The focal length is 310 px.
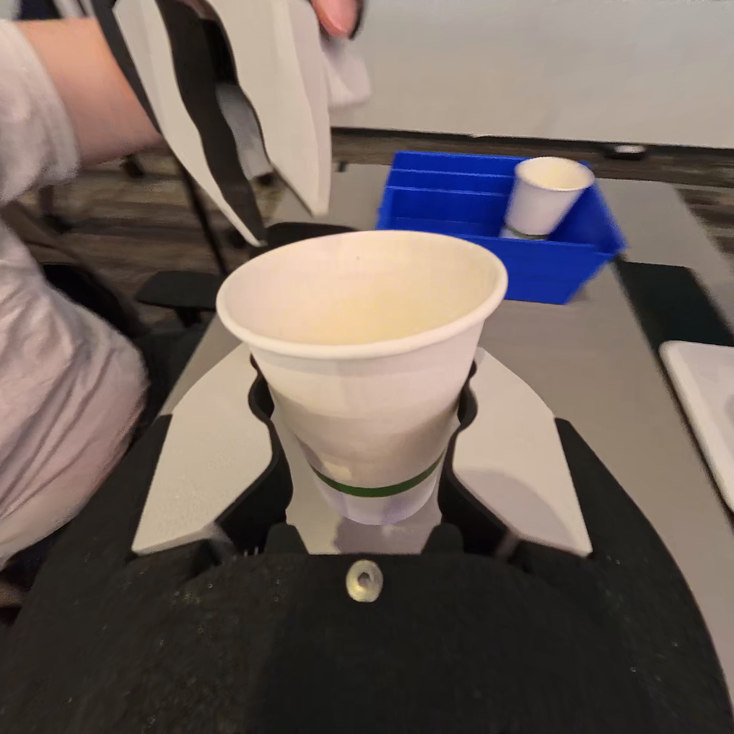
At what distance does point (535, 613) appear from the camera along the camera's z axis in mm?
45

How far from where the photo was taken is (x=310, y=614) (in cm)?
4.5

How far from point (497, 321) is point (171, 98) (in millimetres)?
397

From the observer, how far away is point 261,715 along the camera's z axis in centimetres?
3.7

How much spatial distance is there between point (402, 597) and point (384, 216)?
50.3 centimetres

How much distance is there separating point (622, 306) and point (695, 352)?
9.6 cm

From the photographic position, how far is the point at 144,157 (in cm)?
233.7

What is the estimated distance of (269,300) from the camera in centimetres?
11.9

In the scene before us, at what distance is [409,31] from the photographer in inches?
79.24

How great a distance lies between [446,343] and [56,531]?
566mm

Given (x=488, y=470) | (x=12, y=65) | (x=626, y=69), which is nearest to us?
(x=488, y=470)

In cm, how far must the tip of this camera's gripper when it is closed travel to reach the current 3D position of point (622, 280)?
51.7

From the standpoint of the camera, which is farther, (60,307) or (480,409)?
(60,307)

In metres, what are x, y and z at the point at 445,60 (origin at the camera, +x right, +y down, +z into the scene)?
(0.531, -2.085, 2.093)

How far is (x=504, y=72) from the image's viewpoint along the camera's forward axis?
2.105 metres

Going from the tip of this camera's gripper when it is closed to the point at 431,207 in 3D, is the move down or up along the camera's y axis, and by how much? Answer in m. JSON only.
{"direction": "up", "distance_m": 0.267}

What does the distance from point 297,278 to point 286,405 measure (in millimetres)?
59

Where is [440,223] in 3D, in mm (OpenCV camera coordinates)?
(131, -255, 548)

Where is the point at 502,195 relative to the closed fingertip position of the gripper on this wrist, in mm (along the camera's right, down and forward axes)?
(222, -270, 359)

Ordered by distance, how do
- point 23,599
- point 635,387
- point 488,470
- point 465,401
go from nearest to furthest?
1. point 488,470
2. point 465,401
3. point 635,387
4. point 23,599

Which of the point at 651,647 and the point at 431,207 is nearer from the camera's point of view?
the point at 651,647

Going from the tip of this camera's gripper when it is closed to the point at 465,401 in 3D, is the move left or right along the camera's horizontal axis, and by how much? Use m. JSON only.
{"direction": "right", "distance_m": 0.032}

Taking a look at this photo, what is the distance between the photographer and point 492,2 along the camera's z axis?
187.3cm

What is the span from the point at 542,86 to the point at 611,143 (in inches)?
28.48

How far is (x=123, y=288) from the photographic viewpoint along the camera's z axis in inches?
60.44

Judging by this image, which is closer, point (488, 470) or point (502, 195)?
point (488, 470)

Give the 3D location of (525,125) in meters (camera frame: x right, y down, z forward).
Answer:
(1.192, -1.817, 2.322)
